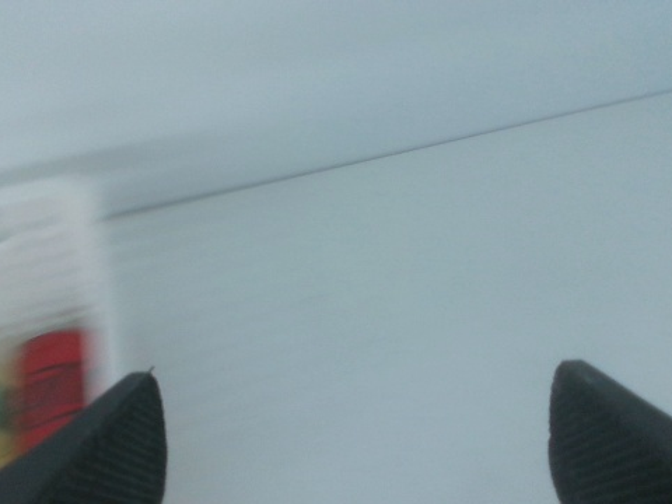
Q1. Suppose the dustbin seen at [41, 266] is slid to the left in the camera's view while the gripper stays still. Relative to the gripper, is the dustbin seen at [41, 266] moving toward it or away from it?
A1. away from it

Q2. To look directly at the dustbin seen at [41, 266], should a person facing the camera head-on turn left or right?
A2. right

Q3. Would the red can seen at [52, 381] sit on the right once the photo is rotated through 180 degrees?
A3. yes

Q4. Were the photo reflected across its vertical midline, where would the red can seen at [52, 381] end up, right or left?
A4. right

